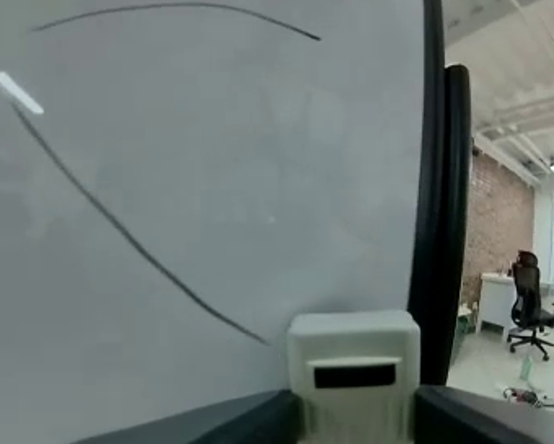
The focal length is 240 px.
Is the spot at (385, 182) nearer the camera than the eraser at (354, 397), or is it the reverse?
The eraser at (354, 397).
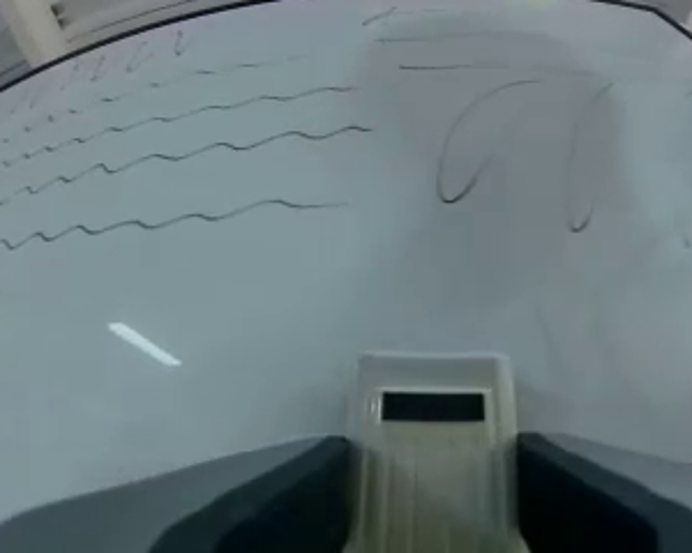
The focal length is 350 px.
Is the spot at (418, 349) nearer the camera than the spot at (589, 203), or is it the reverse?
The spot at (418, 349).
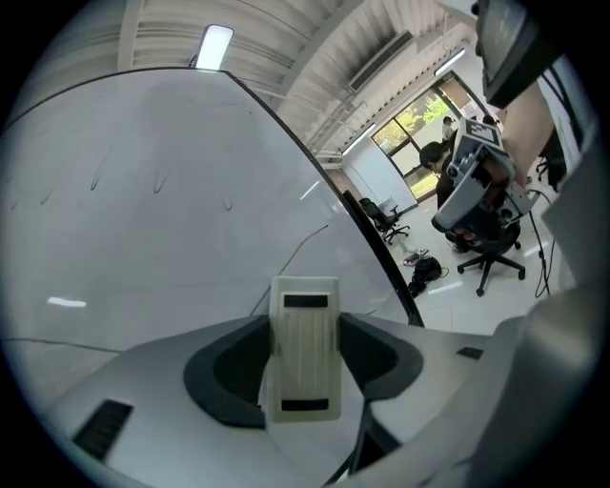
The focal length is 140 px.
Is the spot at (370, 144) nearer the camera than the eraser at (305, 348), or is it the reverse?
The eraser at (305, 348).
